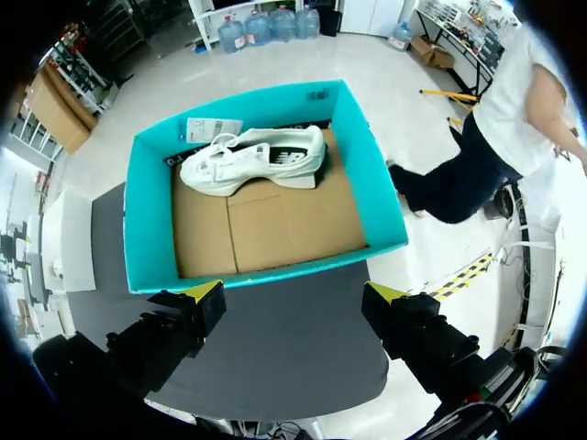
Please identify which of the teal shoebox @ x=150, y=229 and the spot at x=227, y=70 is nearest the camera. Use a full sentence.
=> Of the teal shoebox @ x=150, y=229 and the spot at x=227, y=70, the one in front from the camera's view is the teal shoebox @ x=150, y=229.
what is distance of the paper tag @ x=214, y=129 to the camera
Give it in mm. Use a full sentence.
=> The camera sees the paper tag @ x=214, y=129 at a depth of 328mm.
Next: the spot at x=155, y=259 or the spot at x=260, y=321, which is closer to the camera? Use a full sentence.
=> Looking at the spot at x=155, y=259 and the spot at x=260, y=321, what sits nearer the lens is the spot at x=155, y=259.
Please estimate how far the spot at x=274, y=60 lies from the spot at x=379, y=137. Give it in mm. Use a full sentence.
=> Taking depth into account, the spot at x=274, y=60 and the spot at x=379, y=137 are 1277mm apart.
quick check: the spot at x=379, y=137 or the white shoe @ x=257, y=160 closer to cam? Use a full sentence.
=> Looking at the spot at x=379, y=137 and the white shoe @ x=257, y=160, what sits nearer the lens is the white shoe @ x=257, y=160.
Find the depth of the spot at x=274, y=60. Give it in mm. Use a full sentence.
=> Looking through the camera, the spot at x=274, y=60 is about 1451mm away.
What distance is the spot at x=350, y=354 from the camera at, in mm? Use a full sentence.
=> The estimated depth of the spot at x=350, y=354 from the camera is 319mm.
